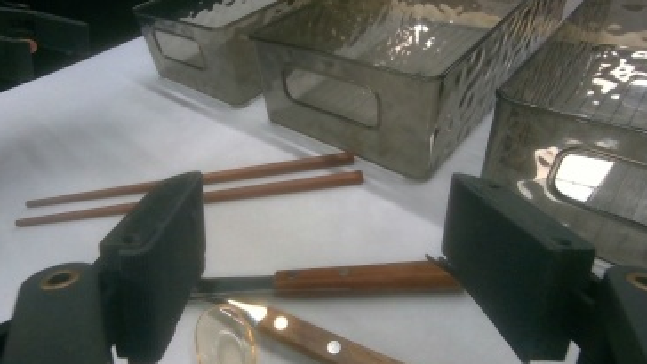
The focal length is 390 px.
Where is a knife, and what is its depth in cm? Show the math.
Pixel: (359, 363)
Endpoints: (318, 361), (331, 332)
Apparent span = √((331 − 318)² + (361 − 332)²) = 32 px
Physical span ≈ 1.3 cm
Distance from the camera = focal length × physical span ÷ apparent span = 390 × 1.3 ÷ 32 = 15.8 cm
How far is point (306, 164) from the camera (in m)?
0.280
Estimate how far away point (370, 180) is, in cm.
26.3
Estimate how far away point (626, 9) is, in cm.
32.9
